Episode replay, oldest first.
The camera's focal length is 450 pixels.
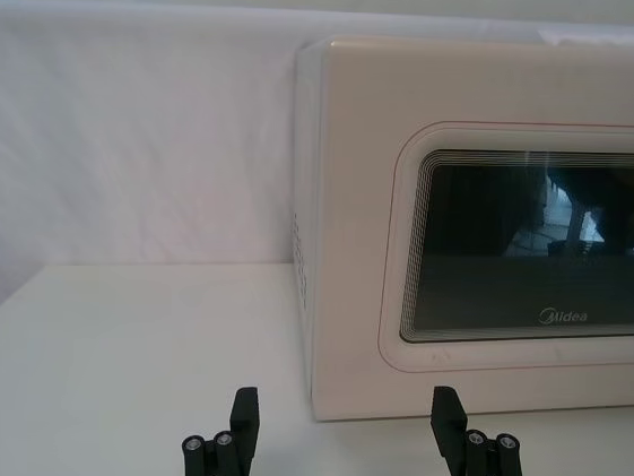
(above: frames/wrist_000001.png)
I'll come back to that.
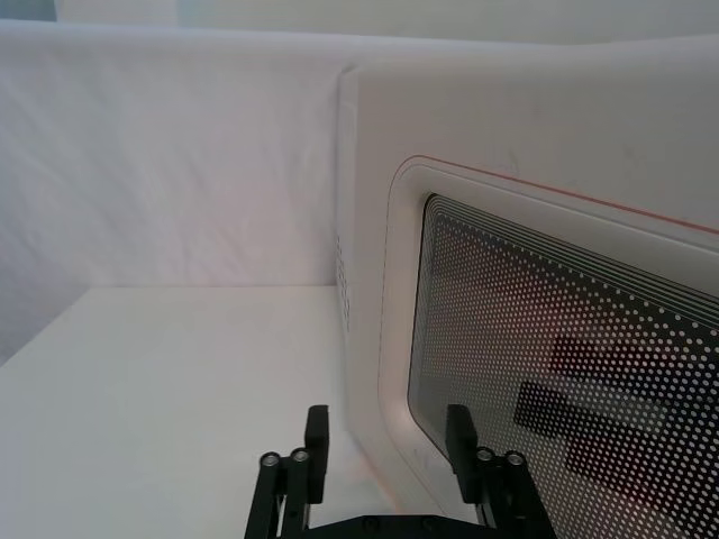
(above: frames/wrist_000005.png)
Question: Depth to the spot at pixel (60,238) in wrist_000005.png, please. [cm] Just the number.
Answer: 52

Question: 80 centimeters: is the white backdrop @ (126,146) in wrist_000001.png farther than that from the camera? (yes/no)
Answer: no

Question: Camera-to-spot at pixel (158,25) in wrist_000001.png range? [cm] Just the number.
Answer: 47

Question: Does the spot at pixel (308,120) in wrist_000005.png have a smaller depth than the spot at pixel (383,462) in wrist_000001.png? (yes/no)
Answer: no

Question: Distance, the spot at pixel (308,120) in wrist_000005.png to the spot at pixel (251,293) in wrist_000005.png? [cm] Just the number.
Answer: 22

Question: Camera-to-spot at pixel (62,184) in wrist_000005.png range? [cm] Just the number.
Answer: 50

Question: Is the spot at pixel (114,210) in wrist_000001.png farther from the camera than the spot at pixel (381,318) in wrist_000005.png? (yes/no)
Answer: yes

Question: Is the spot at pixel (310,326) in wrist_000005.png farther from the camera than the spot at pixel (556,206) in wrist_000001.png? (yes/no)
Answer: yes

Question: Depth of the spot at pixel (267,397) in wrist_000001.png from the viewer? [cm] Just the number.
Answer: 34

